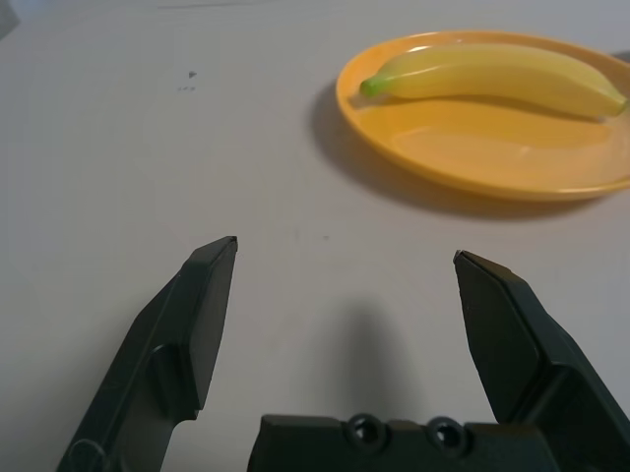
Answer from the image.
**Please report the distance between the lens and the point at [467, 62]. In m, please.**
0.268

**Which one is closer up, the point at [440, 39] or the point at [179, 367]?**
point at [179, 367]

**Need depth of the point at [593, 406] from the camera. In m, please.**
0.071

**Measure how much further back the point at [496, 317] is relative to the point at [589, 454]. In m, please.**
0.026

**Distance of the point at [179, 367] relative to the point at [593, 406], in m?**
0.081

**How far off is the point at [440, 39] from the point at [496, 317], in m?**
0.277

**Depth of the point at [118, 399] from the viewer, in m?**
0.067

